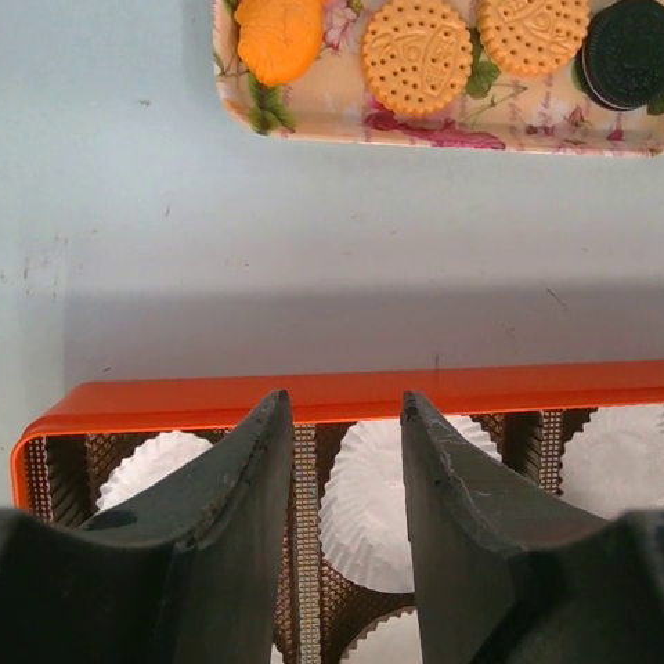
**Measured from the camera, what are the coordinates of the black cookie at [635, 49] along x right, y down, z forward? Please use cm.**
(12.4, -12.4, 25.7)

